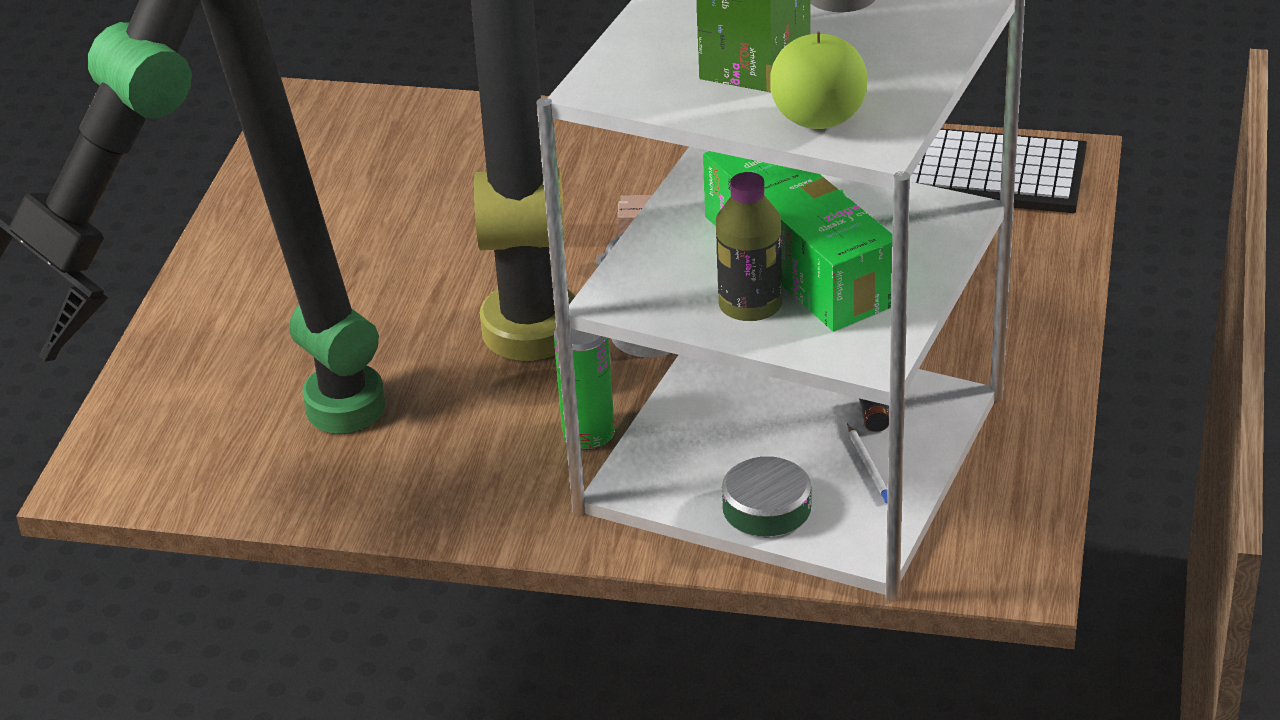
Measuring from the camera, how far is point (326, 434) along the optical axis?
252.5cm

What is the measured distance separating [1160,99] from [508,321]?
188.7 cm

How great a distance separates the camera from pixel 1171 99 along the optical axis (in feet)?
13.596

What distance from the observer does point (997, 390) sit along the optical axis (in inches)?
98.55

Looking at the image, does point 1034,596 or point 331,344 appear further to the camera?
point 331,344

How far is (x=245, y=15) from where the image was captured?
7.226ft

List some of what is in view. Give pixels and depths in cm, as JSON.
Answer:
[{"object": "pen", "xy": [868, 463], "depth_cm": 241.5}]

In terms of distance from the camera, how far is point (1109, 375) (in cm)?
358.5

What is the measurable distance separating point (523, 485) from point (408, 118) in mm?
695

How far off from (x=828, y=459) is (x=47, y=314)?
1.779 metres

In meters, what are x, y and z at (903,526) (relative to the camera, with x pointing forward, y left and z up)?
(2.354, -0.250, -0.158)

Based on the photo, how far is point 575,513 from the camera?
240.7 centimetres

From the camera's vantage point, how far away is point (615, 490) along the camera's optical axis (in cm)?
241.4

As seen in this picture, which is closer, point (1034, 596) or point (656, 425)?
point (1034, 596)

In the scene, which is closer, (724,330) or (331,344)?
(724,330)

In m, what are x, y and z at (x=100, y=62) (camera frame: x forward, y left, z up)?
(2.122, 0.462, 0.255)

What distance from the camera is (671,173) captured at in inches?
95.73

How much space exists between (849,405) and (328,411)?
20.69 inches
